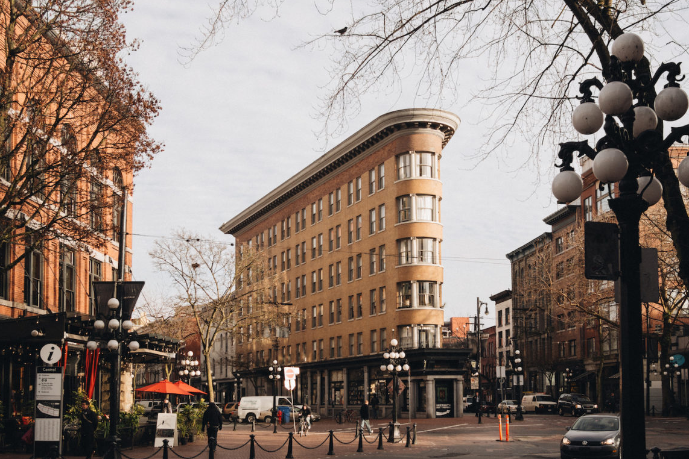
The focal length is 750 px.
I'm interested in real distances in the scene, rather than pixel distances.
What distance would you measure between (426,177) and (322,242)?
1661 cm

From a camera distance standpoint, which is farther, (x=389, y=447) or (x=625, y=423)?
(x=389, y=447)

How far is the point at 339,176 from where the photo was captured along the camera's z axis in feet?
230

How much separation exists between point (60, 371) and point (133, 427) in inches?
390

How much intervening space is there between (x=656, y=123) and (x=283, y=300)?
7216cm

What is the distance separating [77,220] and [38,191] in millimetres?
6897

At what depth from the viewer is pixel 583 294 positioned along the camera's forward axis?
56.5 metres

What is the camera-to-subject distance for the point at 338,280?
69467 mm

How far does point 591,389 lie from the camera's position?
73783 millimetres

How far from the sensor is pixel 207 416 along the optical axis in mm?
25930

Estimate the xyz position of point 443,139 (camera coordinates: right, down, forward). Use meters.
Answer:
(8.02, -7.33, 61.21)

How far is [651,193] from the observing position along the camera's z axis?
9.13 m

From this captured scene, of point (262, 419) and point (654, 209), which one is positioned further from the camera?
point (262, 419)

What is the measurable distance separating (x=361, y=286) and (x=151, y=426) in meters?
35.6

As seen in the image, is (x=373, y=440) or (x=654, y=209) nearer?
(x=373, y=440)

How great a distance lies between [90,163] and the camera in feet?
69.2

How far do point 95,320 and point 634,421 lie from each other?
2013 cm

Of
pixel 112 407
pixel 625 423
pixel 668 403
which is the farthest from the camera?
pixel 668 403

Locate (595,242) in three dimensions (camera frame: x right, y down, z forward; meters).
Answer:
(2.89, 0.15, 8.67)

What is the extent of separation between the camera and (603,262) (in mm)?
8620

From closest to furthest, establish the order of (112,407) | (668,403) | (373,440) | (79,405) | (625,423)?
(625,423), (112,407), (79,405), (373,440), (668,403)

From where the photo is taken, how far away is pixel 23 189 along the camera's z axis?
64.5 feet

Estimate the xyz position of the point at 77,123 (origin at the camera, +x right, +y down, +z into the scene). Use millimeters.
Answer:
(-9843, -3927, 27758)
